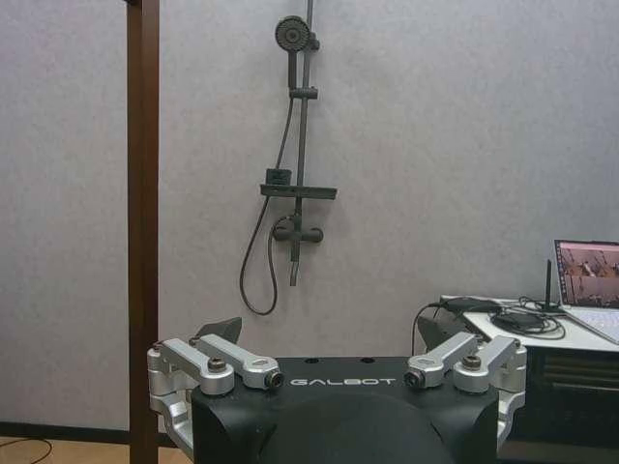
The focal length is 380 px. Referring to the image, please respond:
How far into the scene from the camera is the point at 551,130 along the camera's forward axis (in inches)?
55.88

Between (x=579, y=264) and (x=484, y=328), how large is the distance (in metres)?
0.473

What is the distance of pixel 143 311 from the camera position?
676mm

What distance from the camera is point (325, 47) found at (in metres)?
1.415

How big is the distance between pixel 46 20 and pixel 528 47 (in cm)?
180.5

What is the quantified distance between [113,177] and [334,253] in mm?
910

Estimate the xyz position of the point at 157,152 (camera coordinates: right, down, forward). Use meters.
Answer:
(-0.276, -0.152, 0.681)

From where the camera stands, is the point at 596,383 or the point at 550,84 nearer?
the point at 596,383

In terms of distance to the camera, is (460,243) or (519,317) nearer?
(519,317)

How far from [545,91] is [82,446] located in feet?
7.499

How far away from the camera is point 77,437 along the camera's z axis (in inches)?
62.05

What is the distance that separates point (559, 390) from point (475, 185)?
74.8cm

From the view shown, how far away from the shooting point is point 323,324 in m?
1.514

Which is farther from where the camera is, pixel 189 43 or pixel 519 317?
pixel 189 43

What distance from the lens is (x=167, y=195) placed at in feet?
4.868

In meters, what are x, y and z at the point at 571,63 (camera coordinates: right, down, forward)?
(0.955, -0.640, 1.394)

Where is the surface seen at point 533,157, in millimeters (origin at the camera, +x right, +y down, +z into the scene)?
(838, -302, 1431)

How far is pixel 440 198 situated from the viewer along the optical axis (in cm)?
145.6

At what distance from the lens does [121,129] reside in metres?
1.462

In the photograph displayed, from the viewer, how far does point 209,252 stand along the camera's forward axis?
149.8 cm

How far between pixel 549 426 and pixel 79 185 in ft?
5.929
